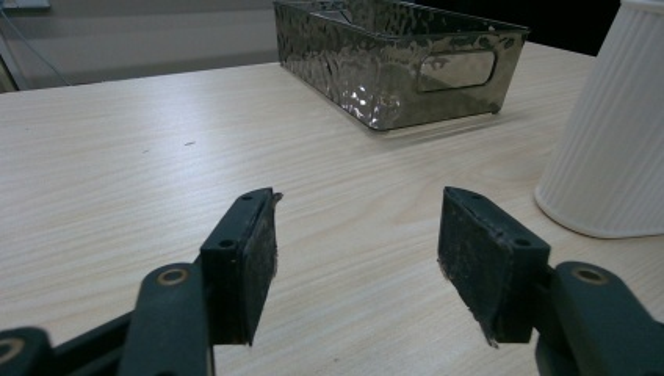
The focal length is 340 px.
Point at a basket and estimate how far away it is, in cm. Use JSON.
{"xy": [392, 60], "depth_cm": 26.2}
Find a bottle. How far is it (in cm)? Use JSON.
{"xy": [614, 133], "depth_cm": 18.4}
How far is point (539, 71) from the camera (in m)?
0.505
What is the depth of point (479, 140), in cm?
31.2
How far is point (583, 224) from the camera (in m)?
0.209
